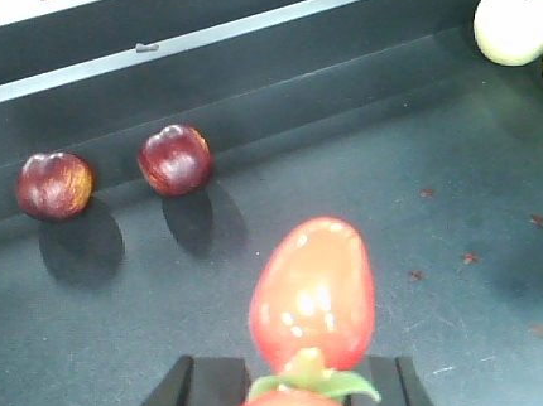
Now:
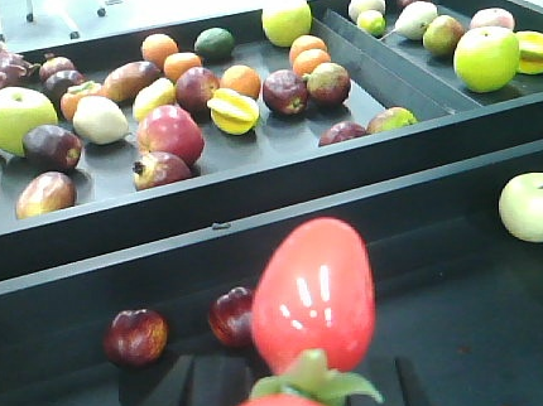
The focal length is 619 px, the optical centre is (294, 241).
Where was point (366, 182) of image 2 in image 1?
out of view
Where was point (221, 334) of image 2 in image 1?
[155, 181]
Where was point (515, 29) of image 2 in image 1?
out of view
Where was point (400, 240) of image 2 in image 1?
[360, 63]
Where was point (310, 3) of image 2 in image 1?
out of view
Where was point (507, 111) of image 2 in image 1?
out of view
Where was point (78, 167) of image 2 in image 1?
out of view
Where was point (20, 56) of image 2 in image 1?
out of view
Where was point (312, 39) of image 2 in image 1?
out of view
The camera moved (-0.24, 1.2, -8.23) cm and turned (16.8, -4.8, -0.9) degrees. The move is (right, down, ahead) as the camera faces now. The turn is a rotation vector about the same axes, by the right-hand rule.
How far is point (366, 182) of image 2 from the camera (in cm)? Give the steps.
Same point in image 1: out of view, so can't triangulate
Depth: about 86.9 cm
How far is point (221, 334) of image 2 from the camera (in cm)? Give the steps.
Same point in image 1: (155, 181)
Lens distortion: small
With the camera's turn undone = (155, 181) rotated by (-16.8, 4.8, 0.9) degrees = (207, 362)
Disparity in y = 362 - 334 = 28 px
Pixels from centre = 362 - 241 = 121 px
Depth = (focal length * move down - pixels from centre * move ahead) / disparity = (619 * 1.2 - 121 * (-8.23)) / 28 = (742.8 - (-995.83)) / 28 = 1738.63 / 28 = 62.1 cm
